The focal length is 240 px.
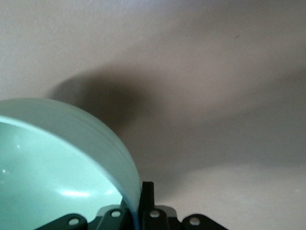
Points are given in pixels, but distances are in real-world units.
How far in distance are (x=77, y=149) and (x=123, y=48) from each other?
79mm

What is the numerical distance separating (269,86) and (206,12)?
59 mm

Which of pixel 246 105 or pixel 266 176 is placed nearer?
pixel 246 105

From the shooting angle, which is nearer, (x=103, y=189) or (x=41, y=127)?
(x=41, y=127)

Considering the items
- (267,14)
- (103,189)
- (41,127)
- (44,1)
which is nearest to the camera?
(41,127)

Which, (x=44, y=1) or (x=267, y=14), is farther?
(x=44, y=1)

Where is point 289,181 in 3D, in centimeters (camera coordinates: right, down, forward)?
(10.2, 5.0, 17.7)

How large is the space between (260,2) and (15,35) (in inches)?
6.38

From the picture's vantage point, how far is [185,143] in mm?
182

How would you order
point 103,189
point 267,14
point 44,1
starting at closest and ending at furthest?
point 267,14
point 44,1
point 103,189

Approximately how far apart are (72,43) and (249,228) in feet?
0.693

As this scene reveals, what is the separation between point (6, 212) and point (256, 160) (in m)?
0.183

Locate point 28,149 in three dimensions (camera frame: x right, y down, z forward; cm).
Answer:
(-9.2, 2.5, 17.8)

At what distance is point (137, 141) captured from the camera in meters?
0.192

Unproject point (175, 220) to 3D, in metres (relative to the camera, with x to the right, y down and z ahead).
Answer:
(0.011, 0.052, 0.120)

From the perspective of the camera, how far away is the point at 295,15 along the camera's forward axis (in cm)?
12.4

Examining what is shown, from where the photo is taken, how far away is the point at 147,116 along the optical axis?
178 millimetres

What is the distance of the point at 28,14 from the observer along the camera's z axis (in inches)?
6.27

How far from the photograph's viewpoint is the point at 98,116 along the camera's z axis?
189 millimetres

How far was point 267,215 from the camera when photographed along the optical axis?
0.200 m

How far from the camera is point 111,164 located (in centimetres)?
11.5

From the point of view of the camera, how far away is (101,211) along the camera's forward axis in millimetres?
128

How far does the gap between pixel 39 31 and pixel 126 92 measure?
0.072m
